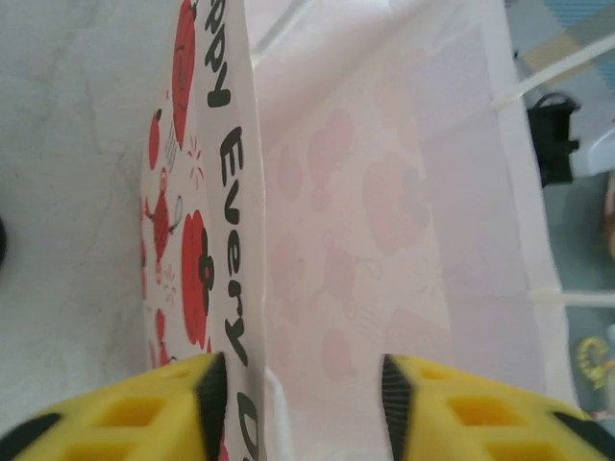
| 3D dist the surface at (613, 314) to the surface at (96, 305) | 80 centimetres |
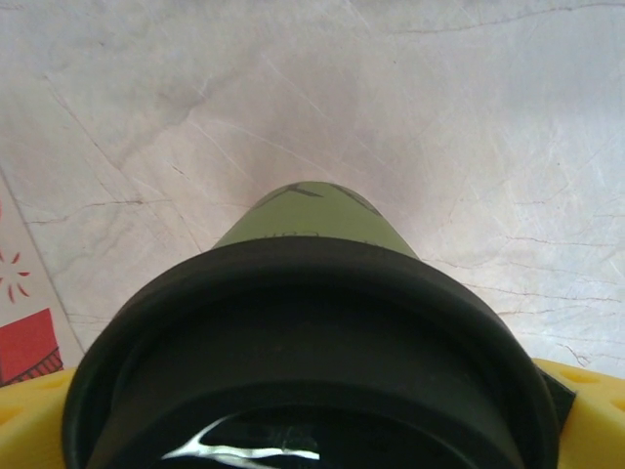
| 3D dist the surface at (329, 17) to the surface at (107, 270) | 15 centimetres |
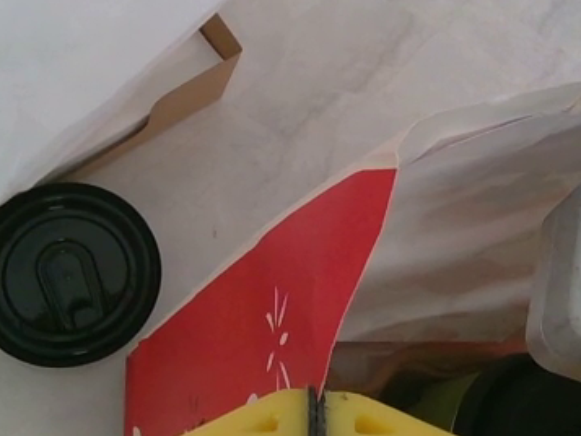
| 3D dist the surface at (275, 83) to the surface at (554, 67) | 24 centimetres |
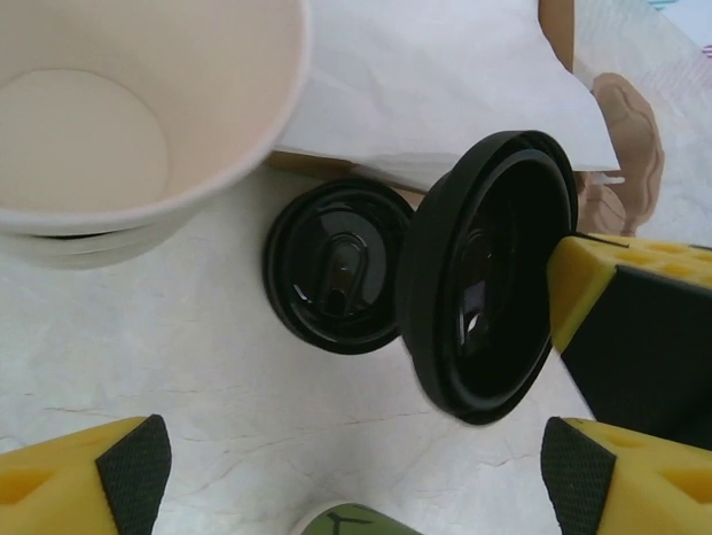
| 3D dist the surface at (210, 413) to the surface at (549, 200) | 18 centimetres |
